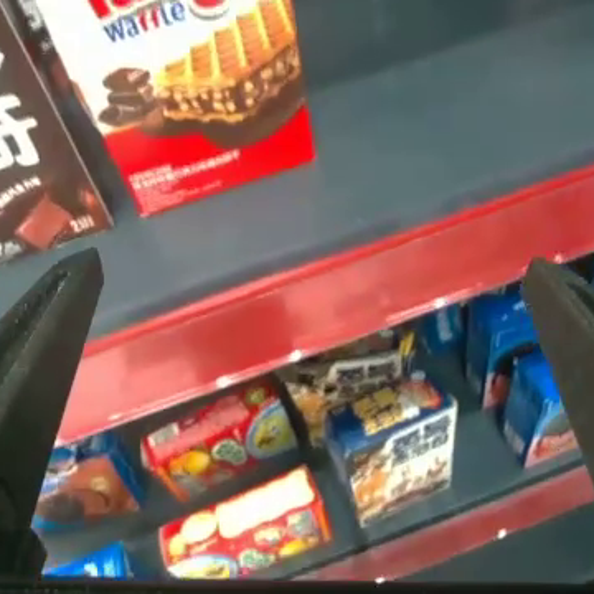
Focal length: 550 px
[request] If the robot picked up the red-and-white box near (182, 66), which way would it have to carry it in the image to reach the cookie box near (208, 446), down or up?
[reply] down
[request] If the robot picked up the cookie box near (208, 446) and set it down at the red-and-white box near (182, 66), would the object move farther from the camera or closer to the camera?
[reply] closer
